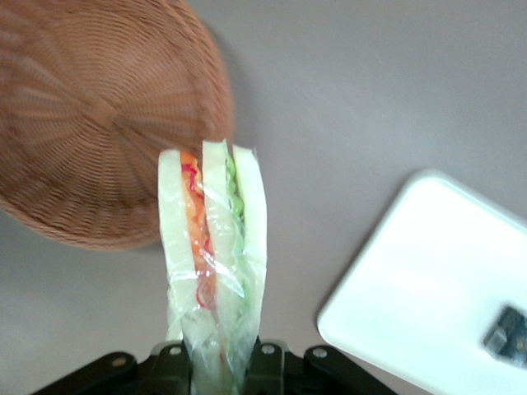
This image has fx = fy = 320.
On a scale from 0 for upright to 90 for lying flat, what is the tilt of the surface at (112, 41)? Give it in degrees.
85
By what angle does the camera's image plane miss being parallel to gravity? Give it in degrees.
77
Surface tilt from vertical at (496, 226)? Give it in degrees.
90
